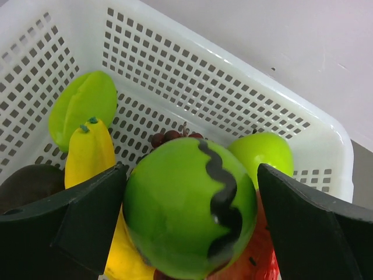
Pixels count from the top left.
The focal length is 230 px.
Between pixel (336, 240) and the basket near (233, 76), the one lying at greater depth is the basket near (233, 76).
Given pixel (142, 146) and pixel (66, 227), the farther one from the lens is pixel (142, 146).
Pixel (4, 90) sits 19.0 centimeters from the camera.
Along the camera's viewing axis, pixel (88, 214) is 9.7 centimeters out.
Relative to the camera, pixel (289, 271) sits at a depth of 10.2 centimeters.
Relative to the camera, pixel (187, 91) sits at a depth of 27.3 centimeters.
